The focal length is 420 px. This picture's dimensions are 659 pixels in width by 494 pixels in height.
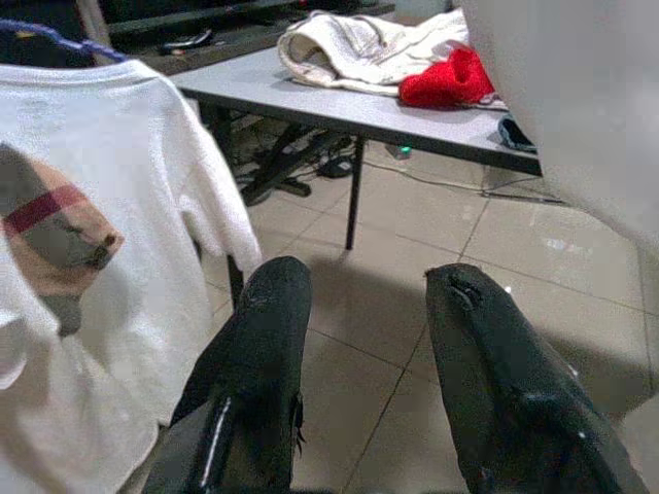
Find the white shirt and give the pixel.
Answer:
(577, 103)

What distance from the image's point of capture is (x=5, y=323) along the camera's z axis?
32.4cm

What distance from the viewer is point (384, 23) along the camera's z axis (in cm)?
68.0

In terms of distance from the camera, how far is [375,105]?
1.839 feet

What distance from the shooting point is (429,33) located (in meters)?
0.742

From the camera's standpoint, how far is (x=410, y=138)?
1.575ft

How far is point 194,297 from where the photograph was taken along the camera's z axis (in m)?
0.570

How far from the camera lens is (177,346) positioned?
61.2 cm

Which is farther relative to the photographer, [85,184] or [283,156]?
[283,156]

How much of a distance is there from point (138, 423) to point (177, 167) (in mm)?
396

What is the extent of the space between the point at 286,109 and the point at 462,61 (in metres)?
0.248

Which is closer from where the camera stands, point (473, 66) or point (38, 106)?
point (38, 106)

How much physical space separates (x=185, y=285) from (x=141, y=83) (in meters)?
0.255

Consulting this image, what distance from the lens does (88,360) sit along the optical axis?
47.9 centimetres

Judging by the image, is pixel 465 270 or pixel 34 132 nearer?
pixel 465 270

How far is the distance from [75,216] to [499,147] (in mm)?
411

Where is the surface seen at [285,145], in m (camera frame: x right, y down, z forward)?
(-0.082, -0.169, 0.701)

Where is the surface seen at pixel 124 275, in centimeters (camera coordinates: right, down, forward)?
(-25.7, 3.5, 50.8)
